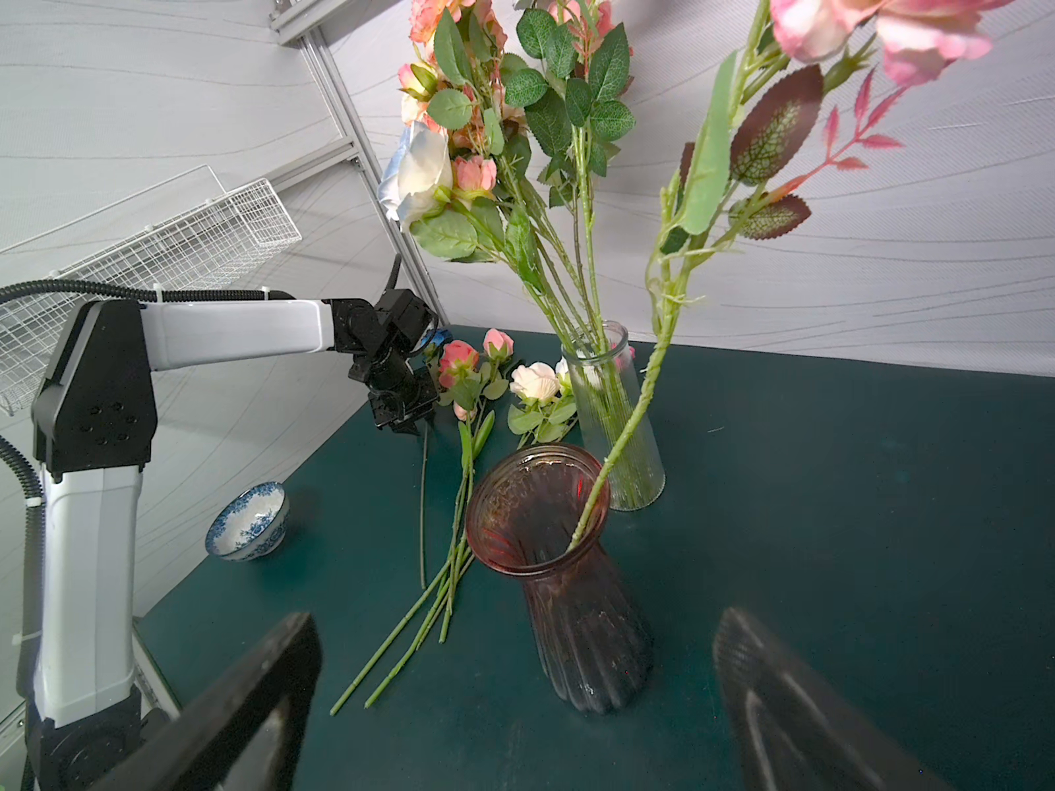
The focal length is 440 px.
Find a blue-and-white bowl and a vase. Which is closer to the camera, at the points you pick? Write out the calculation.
Blue-and-white bowl: at (239, 539), depth ≈ 65.9 cm
Vase: at (524, 512), depth ≈ 32.6 cm
Compare the depths: 32.6 < 65.9
Closer: vase
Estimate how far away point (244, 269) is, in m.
0.739
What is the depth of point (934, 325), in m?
0.520
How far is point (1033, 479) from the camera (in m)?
0.415
